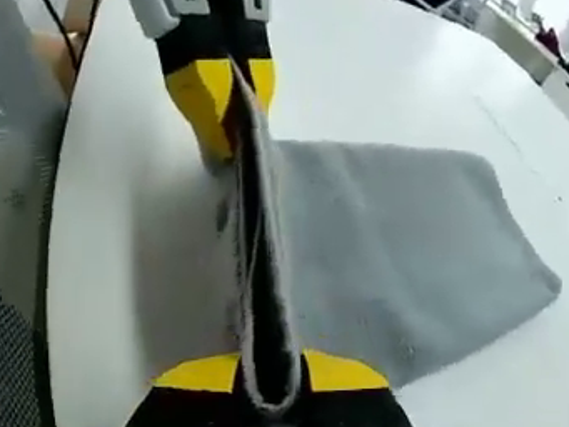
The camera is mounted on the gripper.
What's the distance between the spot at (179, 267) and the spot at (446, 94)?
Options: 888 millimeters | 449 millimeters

449 millimeters

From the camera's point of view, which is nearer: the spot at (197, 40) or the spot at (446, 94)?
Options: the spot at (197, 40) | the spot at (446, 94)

the spot at (197, 40)

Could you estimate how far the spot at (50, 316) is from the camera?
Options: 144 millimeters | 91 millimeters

144 millimeters

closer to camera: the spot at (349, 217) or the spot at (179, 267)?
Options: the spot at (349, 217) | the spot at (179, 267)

the spot at (179, 267)

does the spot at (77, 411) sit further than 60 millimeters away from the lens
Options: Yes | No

Yes

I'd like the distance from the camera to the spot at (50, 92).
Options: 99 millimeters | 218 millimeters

218 millimeters

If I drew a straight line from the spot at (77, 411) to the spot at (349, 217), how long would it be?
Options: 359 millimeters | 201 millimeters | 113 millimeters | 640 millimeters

201 millimeters

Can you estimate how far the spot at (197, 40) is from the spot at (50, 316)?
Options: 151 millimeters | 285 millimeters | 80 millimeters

151 millimeters

